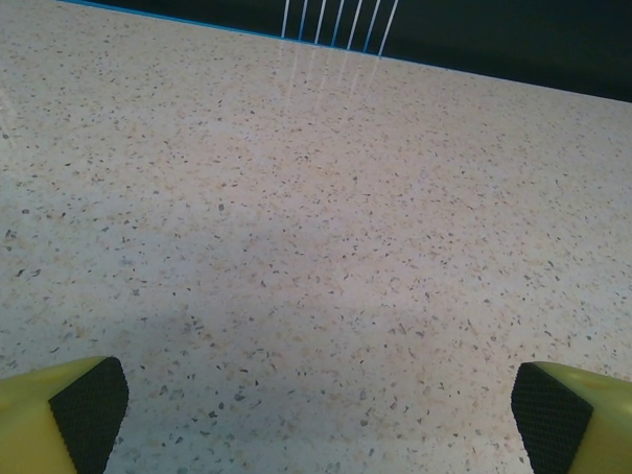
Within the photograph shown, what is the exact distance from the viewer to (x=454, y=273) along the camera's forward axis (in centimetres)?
24.0

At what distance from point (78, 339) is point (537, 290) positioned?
0.24 m

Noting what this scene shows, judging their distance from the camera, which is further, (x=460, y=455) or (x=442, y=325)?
(x=442, y=325)

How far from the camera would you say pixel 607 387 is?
0.248 ft

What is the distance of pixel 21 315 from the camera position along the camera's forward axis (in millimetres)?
172

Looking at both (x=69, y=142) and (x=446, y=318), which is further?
(x=69, y=142)

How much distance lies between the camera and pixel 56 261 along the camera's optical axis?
19.2cm

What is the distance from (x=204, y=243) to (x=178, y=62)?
0.20 meters

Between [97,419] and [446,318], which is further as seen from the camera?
[446,318]

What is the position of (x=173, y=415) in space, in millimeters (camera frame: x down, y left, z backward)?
(70, 56, -159)

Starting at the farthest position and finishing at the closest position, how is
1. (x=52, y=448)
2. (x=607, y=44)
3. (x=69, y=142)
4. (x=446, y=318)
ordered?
(x=607, y=44)
(x=69, y=142)
(x=446, y=318)
(x=52, y=448)

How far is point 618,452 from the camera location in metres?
0.06

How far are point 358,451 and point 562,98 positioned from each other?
45.9 cm

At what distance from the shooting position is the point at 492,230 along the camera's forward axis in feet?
0.90

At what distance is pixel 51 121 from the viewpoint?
257 mm

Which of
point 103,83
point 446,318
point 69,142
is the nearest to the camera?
point 446,318

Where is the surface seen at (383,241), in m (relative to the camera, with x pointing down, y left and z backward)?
(0.003, -0.041, -0.246)

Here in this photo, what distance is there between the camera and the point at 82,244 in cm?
20.1

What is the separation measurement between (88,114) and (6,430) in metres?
0.26

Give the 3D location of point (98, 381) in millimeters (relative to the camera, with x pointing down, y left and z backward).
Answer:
(30, 45, -84)

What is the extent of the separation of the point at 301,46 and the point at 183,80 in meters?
0.14

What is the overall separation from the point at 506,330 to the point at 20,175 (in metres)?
0.28

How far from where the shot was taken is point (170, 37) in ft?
1.20
